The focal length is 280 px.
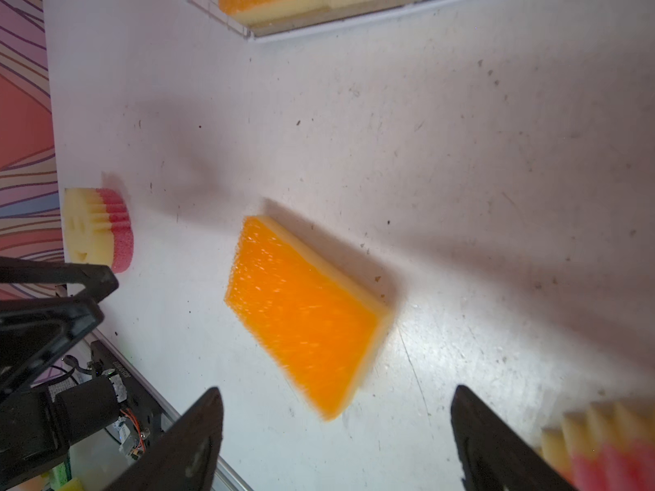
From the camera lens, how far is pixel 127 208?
33.7 centimetres

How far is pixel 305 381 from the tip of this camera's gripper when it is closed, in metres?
0.077

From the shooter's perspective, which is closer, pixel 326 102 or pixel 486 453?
pixel 486 453

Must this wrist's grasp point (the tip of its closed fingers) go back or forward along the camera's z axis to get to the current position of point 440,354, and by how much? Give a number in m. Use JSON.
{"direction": "forward", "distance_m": 0.050}

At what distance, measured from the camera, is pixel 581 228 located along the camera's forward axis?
0.351ft

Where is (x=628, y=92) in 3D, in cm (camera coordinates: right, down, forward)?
(10.8, -5.1, 9.6)

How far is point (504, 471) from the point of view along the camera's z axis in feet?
0.214

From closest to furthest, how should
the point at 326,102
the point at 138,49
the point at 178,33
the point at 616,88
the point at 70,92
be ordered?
the point at 616,88, the point at 326,102, the point at 178,33, the point at 138,49, the point at 70,92

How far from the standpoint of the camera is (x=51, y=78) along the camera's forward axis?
43.8 centimetres

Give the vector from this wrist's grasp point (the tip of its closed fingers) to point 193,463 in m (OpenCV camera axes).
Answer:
(-0.038, 0.007, -0.017)

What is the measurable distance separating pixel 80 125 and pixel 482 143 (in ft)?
1.650

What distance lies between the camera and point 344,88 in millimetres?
158

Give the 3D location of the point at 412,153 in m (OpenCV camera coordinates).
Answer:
(0.044, -0.044, 0.141)

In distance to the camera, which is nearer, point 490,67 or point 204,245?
point 490,67

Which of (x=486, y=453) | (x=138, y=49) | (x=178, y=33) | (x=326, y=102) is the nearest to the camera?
(x=486, y=453)

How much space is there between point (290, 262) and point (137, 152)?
25.3 centimetres

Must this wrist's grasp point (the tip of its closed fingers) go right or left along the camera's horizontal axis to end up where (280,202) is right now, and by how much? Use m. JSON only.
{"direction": "left", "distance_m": 0.034}

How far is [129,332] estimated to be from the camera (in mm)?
372

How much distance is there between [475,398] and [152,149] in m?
0.333

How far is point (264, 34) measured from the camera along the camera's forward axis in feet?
0.586

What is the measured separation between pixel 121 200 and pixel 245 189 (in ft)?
0.740

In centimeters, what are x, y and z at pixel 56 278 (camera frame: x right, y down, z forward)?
(-14.9, 1.7, 15.4)

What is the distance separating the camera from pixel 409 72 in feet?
0.450

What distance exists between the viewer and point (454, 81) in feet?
0.415

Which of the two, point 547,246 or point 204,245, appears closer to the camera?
point 547,246

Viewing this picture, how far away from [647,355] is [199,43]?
32.2cm

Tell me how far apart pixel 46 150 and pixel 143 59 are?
0.392m
